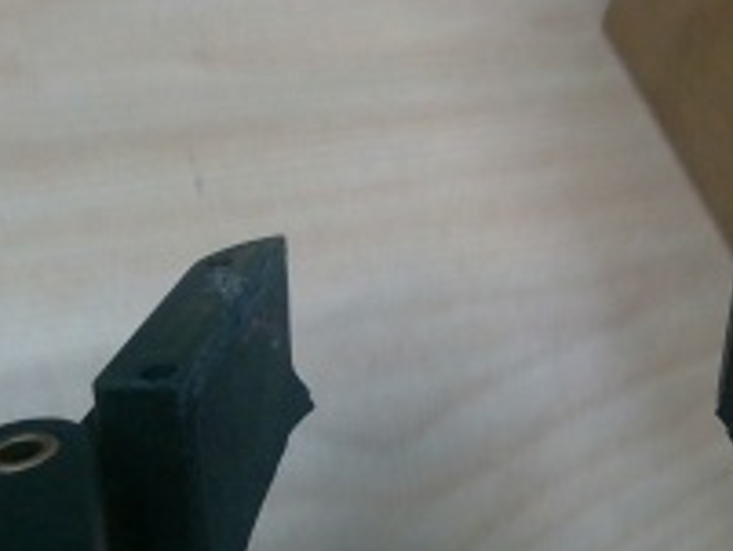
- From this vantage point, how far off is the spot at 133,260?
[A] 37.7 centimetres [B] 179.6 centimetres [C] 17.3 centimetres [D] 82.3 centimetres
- C
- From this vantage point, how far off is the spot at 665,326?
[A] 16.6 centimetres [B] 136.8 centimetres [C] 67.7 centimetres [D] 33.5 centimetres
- A
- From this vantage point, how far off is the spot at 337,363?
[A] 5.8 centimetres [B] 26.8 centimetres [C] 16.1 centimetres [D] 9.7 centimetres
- C
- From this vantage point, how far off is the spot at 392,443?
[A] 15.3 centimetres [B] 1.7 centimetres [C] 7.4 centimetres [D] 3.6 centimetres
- A
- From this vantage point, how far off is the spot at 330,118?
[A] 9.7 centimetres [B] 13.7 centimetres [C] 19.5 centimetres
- C
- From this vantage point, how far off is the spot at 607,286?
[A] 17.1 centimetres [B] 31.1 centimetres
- A
